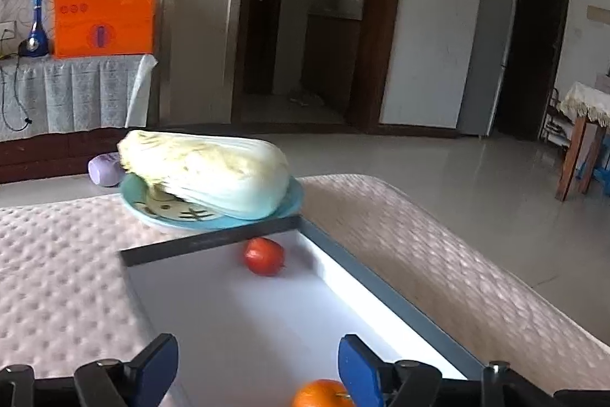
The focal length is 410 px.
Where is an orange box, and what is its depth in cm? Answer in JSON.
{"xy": [103, 9], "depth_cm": 131.8}
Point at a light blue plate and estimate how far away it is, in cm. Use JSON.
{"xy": [292, 199], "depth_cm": 45.1}
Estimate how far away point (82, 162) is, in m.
1.61
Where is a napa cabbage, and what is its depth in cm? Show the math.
Pixel: (204, 173)
Opposite edges: (199, 205), (207, 136)
Size in pixels = sqrt((207 - 199)^2 + (205 - 136)^2) = 69 px
Real size: about 7.6 cm
Distance from the camera = focal length * real size / size in pixels = 410 * 7.6 / 69 = 45.2 cm
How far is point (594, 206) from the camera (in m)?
2.19
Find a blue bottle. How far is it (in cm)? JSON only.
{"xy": [36, 28], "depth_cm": 145.8}
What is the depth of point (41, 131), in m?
1.48
